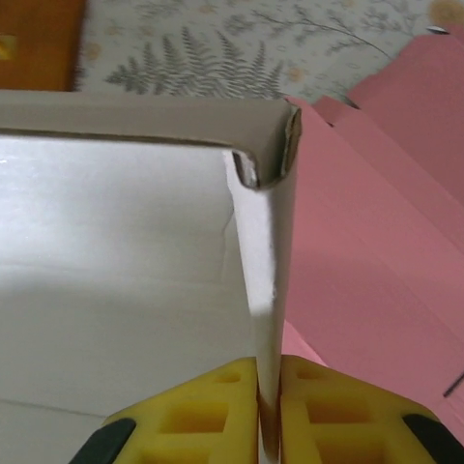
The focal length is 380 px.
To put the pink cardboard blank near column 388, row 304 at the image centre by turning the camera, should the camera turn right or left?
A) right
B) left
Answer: A) right
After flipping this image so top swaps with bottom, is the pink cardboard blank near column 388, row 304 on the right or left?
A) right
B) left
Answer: A) right
